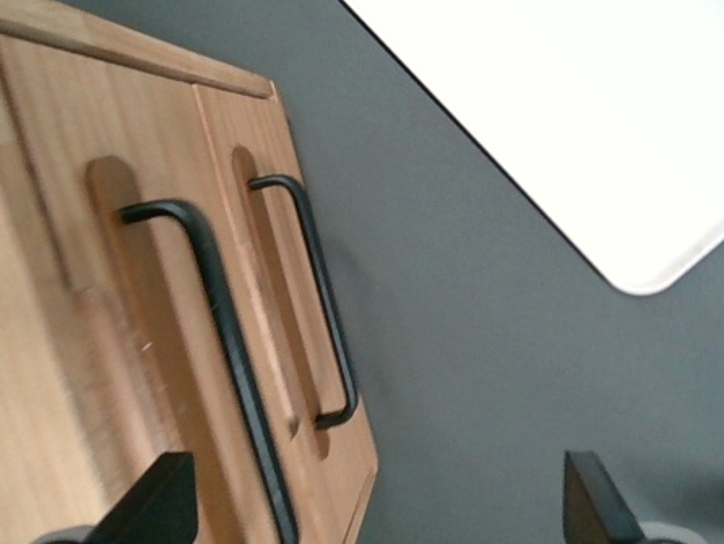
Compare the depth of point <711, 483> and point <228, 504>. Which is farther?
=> point <711, 483>
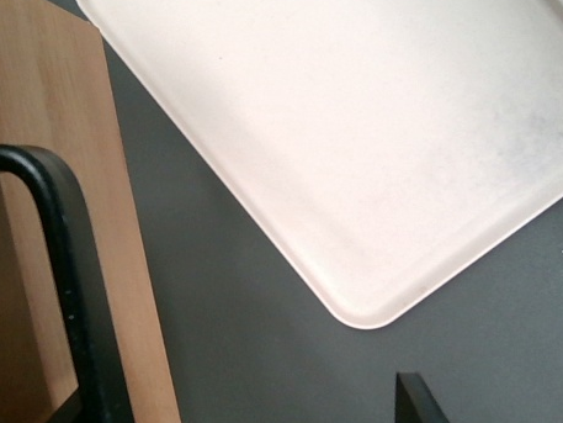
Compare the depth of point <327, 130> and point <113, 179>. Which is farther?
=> point <327, 130>
